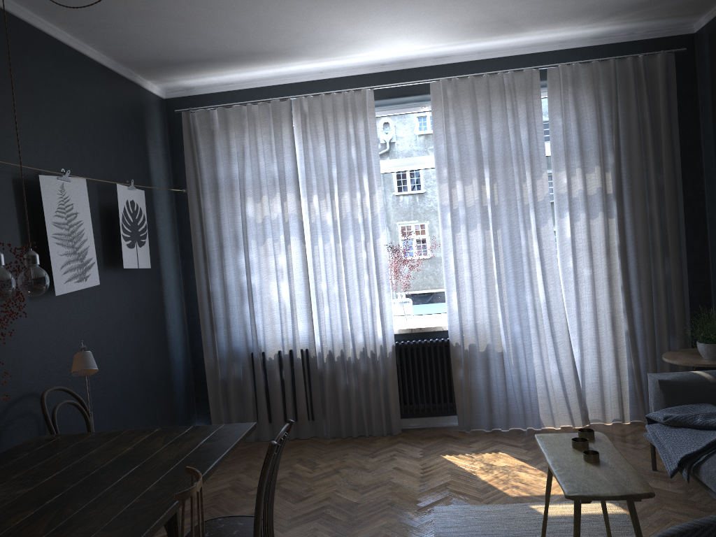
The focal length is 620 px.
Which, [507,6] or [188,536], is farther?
[507,6]

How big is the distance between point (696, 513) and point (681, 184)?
2.54 metres

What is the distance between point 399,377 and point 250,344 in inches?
49.7

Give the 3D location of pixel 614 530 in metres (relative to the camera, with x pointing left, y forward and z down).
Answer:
(-1.27, 3.07, 1.25)

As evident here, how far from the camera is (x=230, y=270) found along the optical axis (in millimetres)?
5142

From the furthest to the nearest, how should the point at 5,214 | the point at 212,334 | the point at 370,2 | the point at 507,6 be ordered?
the point at 212,334 > the point at 507,6 > the point at 370,2 > the point at 5,214

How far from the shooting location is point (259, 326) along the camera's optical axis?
5.14m

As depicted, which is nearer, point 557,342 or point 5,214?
point 5,214

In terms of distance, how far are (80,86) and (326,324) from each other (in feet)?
8.07

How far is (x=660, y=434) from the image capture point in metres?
3.39

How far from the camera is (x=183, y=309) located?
17.5ft

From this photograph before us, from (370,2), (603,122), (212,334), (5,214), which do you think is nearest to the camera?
(5,214)

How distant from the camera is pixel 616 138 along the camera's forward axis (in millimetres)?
4671

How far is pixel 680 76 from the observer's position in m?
4.80

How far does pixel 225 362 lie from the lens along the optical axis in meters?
5.15

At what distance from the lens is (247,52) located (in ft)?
14.7

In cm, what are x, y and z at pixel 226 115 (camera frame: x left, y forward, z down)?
(108, 508, -134)

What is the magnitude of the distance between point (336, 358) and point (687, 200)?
9.92ft

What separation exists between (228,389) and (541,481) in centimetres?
260

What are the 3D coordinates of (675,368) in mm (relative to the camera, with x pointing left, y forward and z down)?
(-2438, 4766, 695)

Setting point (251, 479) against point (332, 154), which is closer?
point (251, 479)

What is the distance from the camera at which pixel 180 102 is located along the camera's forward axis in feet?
17.3

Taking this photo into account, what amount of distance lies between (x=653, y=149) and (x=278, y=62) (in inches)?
114
